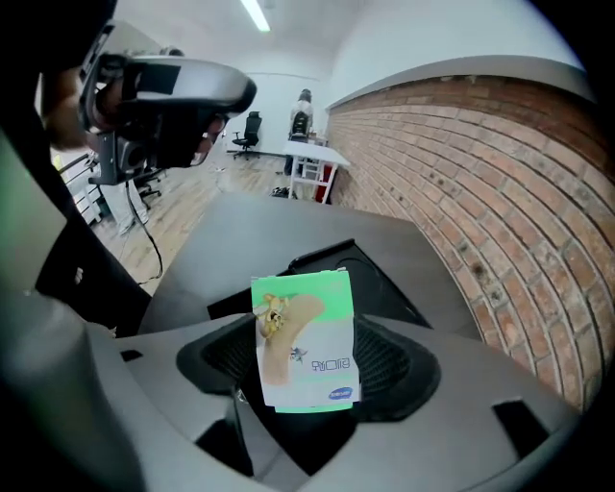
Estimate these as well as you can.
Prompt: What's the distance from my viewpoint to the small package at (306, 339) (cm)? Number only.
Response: 8.4

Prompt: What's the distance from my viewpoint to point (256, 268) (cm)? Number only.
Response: 27.9

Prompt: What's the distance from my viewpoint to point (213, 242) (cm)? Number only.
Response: 30.2

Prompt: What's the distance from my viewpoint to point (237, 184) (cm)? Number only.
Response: 201.6

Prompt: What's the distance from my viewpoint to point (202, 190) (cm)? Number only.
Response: 177.1

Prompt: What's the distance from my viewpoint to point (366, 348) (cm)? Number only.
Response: 6.8

